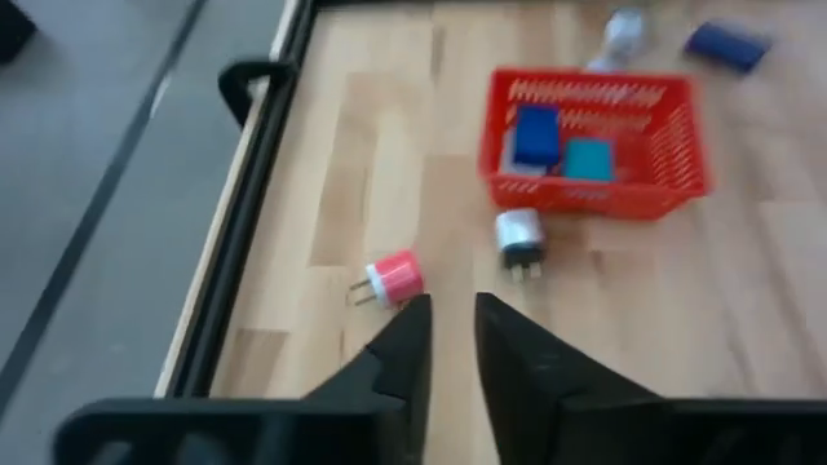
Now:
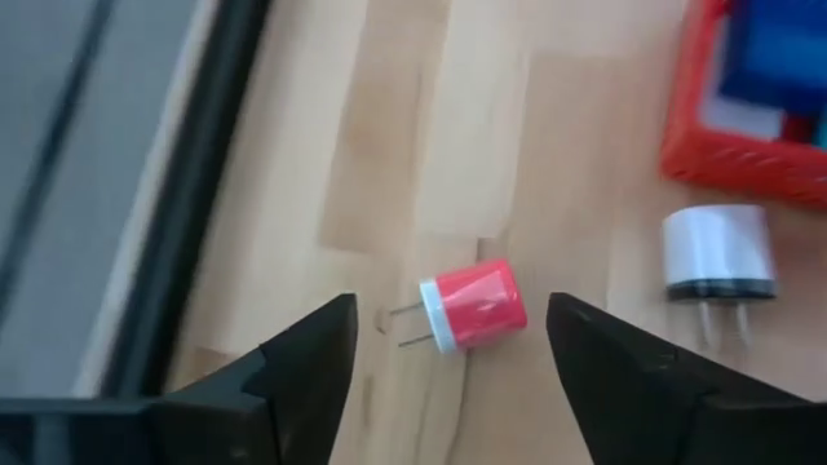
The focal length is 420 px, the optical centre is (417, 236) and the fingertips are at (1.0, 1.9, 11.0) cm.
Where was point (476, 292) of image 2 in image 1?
[397, 268]
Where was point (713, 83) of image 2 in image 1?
[510, 157]
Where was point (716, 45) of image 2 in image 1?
[509, 141]
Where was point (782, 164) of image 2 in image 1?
[542, 186]
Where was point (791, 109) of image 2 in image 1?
[548, 164]
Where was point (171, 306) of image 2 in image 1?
[224, 305]
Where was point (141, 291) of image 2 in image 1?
[207, 297]
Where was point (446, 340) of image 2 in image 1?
[383, 298]
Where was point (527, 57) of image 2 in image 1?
[423, 156]
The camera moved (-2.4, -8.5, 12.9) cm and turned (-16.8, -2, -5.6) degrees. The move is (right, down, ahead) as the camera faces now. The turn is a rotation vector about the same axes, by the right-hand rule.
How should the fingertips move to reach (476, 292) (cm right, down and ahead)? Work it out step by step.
In image 1: (397, 268)
Lens distortion: small
Without the rotation = (397, 268) rotated by (16.8, 2, 5.6) degrees = (415, 142)
Parallax in y = 142 - 292 = -150 px
Pixels from centre = 142 - 236 = -94 px
Depth = (focal length * move down - pixels from centre * move ahead) / parallax = (420 * (-8.5) - (-94) * 12.9) / (-150) = (-3570 - (-1212.6)) / (-150) = -2357.4 / (-150) = 15.7 cm
Right of the camera = (x - centre x) * depth / focal length = (476 - 417) * 15.7 / 420 = 2.2 cm
Down from the camera = (y - centre y) * depth / focal length = (292 - 236) * 15.7 / 420 = 2.1 cm
From the fingertips = (right, down, depth) - fingertips = (2.2, 2.1, 15.7) - (1.0, 1.9, 11.0) = (1.2, 0.2, 4.7) cm
Between the fingers? no
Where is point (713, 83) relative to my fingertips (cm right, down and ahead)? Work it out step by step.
In image 1: (510, 157)
Lens distortion: small
Without the rotation = (510, 157) rotated by (16.8, 2, 5.6) degrees = (551, 28)
Parallax in x = 551 - 713 = -162 px
Pixels from centre = 551 - 417 = 134 px
Depth = (focal length * move right - pixels from centre * move ahead) / parallax = (420 * (-2.4) - 134 * 12.9) / (-162) = (-1008 - 1728.6) / (-162) = -2736.6 / (-162) = 16.9 cm
Right of the camera ≈ 12.1 cm
Down from the camera ≈ -6.3 cm
From the fingertips = (right, down, depth) - fingertips = (12.1, -6.3, 16.9) - (1.0, 1.9, 11.0) = (11.1, -8.2, 5.9) cm
Between the fingers? no
